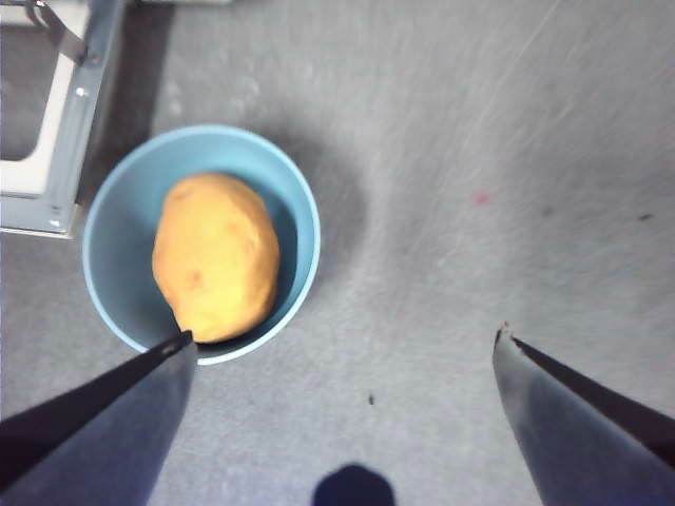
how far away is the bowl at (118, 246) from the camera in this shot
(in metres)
0.261 metres.
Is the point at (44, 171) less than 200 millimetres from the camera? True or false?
False.
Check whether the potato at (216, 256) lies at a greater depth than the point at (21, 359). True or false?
False.
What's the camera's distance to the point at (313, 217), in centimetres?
23.5 centimetres.
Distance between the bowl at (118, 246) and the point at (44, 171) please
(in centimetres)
7.9 centimetres.
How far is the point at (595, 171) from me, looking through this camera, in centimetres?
27.9 centimetres.
